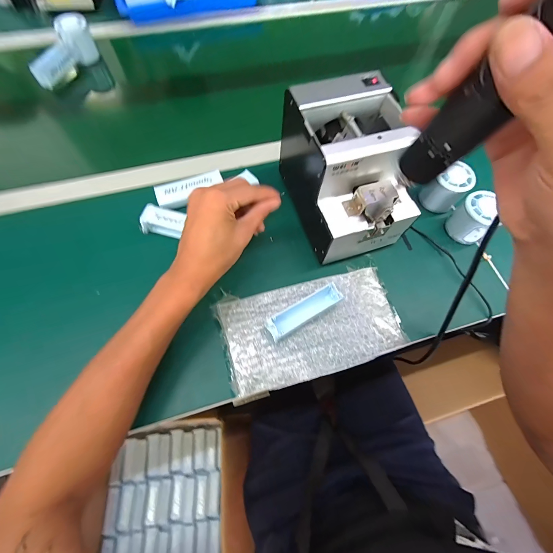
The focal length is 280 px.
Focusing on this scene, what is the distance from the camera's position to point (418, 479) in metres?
0.410

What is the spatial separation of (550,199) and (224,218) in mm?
235

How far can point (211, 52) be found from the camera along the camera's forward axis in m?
0.760

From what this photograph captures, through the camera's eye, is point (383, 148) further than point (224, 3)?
No

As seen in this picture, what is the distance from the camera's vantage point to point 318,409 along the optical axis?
21.76 inches

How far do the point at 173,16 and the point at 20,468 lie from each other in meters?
0.839

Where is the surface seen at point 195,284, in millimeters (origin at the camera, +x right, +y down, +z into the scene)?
(-82, 8, 281)

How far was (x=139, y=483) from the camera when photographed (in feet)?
2.492

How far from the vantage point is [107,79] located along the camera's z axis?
62.4 centimetres

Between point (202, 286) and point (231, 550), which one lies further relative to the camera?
point (231, 550)

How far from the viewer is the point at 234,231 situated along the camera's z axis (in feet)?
0.950

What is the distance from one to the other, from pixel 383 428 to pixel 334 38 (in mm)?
1118

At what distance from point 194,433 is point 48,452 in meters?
0.663

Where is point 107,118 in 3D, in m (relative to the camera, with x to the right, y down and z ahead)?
(-0.805, -0.753, 1.316)

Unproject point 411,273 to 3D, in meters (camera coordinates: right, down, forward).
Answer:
(0.200, -0.004, 0.409)

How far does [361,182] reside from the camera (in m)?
0.342

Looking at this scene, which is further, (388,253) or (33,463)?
(388,253)

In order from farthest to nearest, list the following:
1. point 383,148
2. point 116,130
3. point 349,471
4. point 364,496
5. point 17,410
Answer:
1. point 116,130
2. point 17,410
3. point 349,471
4. point 364,496
5. point 383,148

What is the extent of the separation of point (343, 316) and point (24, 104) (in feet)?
5.745

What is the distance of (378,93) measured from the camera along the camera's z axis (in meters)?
0.319

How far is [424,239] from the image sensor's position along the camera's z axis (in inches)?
16.66

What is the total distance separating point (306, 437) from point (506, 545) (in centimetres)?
84.4

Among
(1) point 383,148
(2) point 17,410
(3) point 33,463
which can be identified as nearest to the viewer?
(3) point 33,463
